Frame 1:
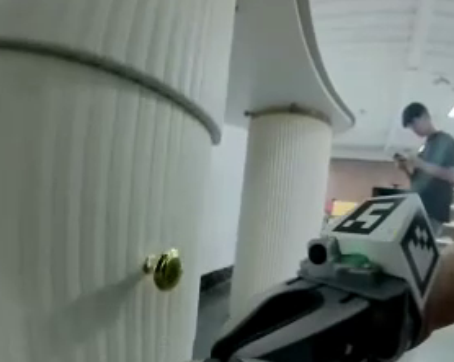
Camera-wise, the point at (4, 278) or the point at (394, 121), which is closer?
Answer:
The point at (4, 278).
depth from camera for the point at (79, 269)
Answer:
Around 4.4 in.
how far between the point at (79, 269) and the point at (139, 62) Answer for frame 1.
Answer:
Around 4.7 in.
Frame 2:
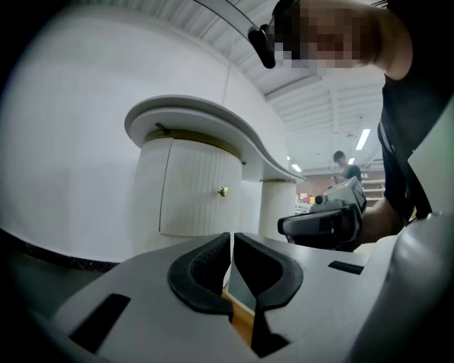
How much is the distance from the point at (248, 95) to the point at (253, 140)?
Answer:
Around 63.5 in.
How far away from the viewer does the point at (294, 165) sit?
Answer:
Around 186.0 in.
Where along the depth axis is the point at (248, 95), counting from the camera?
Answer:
Around 53.8 in.
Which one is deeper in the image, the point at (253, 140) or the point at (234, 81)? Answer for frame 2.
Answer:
The point at (234, 81).
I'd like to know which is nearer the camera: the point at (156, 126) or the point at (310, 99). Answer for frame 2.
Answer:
The point at (156, 126).
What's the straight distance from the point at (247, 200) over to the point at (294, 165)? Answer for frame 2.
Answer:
Around 185.7 in.
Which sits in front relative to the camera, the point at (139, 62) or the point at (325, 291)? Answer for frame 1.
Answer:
The point at (139, 62).
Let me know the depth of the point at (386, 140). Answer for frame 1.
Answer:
Around 214.0 in.
